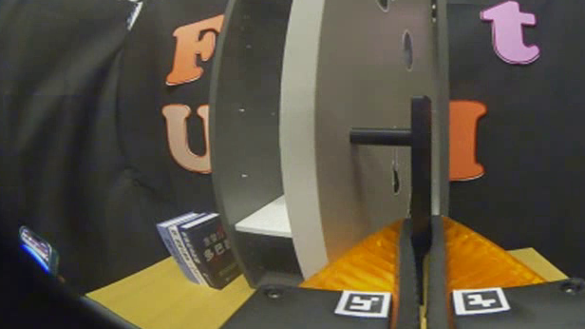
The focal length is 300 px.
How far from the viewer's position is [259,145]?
0.715 metres

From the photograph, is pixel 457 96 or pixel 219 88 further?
pixel 457 96

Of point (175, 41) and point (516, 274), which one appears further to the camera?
point (175, 41)

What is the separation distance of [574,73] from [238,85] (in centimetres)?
99.0

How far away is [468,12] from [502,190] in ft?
1.948

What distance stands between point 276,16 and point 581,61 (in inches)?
38.55

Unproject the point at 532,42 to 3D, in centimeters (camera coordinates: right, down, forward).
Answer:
(73.1, -36.4, 64.6)

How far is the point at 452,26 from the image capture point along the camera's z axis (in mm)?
759

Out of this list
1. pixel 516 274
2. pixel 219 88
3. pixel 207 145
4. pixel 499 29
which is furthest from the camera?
pixel 207 145

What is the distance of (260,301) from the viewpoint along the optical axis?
8.7 cm

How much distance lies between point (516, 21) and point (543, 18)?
122 mm

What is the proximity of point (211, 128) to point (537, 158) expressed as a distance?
0.882 m

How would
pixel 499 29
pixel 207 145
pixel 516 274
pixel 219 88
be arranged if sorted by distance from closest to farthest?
pixel 516 274 → pixel 219 88 → pixel 499 29 → pixel 207 145

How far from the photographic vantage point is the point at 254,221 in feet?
2.105

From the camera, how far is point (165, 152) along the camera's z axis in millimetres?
1098

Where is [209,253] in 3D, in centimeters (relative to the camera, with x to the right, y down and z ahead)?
(-24.1, 24.2, 75.3)

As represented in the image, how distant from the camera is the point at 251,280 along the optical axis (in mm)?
630

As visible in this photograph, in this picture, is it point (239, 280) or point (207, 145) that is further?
point (207, 145)

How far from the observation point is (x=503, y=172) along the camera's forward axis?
735mm

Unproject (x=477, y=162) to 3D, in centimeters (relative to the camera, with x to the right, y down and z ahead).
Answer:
(53.8, 1.1, 76.7)

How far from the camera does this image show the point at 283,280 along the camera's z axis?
678 mm

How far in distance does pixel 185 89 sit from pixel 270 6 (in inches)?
22.30

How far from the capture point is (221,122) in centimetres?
55.3
